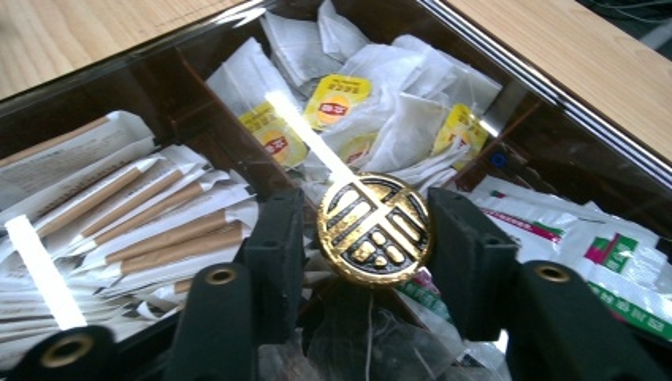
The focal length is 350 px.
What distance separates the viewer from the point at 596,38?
284mm

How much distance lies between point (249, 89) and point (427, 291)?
0.393 ft

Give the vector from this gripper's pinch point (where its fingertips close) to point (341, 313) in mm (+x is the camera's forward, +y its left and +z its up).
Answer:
(1, 7, -34)

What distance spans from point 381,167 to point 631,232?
0.112 m

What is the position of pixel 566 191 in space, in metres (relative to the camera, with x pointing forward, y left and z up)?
(0.184, -0.124, -0.001)

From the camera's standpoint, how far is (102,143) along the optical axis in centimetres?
13.9

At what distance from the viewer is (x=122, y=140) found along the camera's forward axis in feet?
0.469

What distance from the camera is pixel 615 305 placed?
129mm

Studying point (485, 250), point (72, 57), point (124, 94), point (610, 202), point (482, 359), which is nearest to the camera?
point (485, 250)

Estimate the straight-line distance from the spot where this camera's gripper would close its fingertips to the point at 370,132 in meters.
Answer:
0.049

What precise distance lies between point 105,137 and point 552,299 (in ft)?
0.521

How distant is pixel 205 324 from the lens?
0.054m

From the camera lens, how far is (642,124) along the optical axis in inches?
9.52

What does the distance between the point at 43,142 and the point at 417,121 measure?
155 mm

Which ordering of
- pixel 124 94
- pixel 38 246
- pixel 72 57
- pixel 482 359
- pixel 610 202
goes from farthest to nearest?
pixel 72 57 > pixel 610 202 > pixel 124 94 > pixel 38 246 > pixel 482 359

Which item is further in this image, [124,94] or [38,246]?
[124,94]

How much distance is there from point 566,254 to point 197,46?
181 millimetres

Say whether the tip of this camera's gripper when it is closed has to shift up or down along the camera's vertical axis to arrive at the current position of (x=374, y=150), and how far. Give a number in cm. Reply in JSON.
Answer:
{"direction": "up", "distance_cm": 2.4}

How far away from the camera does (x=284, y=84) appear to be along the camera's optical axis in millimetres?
166

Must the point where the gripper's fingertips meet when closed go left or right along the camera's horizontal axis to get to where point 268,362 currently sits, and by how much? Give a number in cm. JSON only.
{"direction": "left", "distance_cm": 2.9}

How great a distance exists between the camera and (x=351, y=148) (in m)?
0.146

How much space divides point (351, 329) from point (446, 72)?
128 mm

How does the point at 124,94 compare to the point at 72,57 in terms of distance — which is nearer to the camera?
the point at 124,94

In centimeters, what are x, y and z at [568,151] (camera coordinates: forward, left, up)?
(17.2, -11.7, 1.9)

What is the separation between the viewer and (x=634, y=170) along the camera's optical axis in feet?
0.509

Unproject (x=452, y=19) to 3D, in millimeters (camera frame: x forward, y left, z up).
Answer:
(180, -62, 89)
